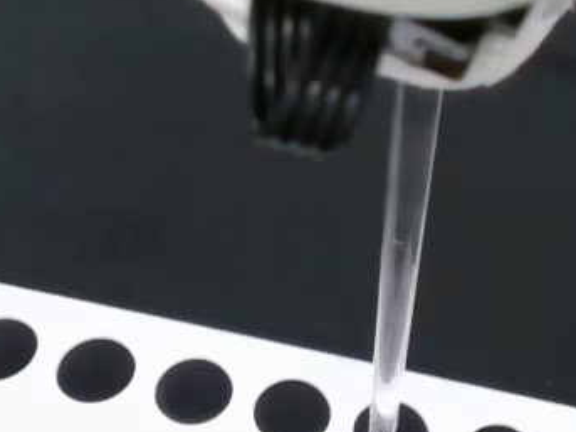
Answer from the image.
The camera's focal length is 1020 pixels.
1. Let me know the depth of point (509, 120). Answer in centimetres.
The depth is 48.0 centimetres.
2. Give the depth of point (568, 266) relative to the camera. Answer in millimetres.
It's roughly 431 millimetres from the lens.
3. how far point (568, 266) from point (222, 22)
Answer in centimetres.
Around 20.8 centimetres.
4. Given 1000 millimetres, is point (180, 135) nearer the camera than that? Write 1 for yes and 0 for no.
1
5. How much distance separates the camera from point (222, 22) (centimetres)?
51.2 centimetres from the camera.
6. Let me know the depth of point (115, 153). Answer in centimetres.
46.1 centimetres, roughly.
